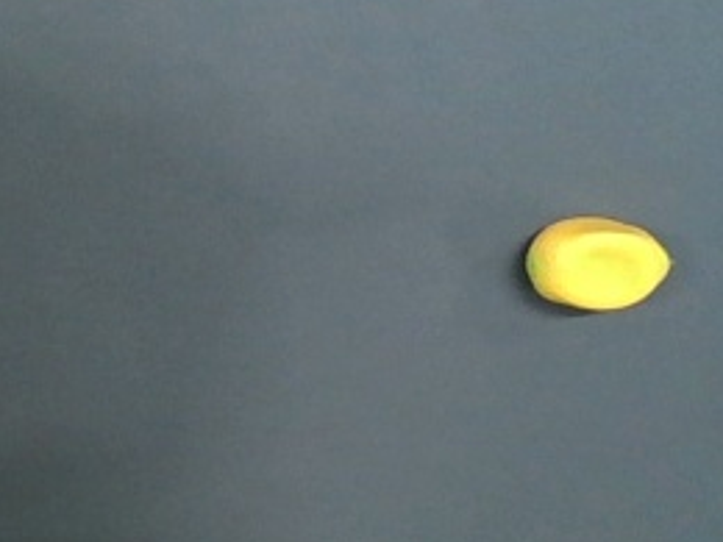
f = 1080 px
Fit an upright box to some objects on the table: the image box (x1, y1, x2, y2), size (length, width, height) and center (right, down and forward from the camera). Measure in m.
- yellow lemon: [526, 217, 673, 311]; [0.080, 0.053, 0.042]; [0.141, -0.005, 0.685] m

